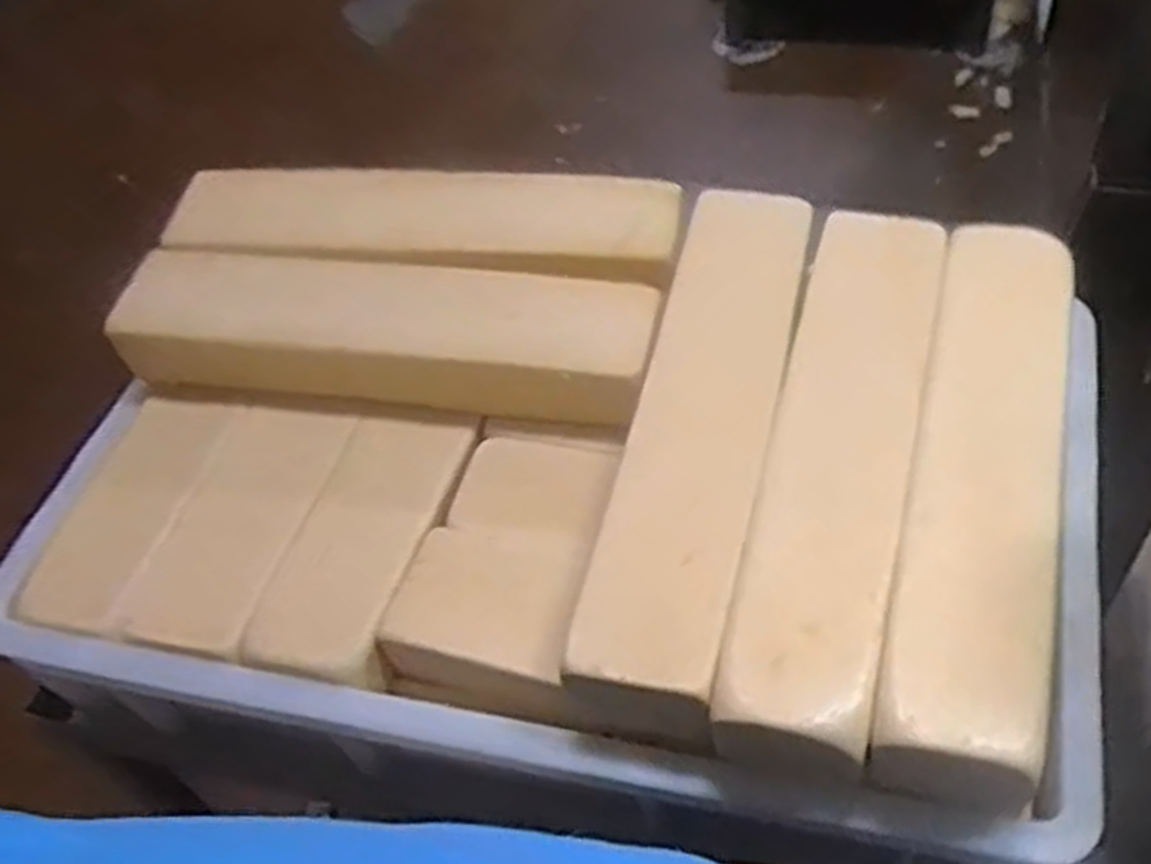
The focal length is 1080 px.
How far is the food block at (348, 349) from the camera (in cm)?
72.2
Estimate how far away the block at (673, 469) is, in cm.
65.1
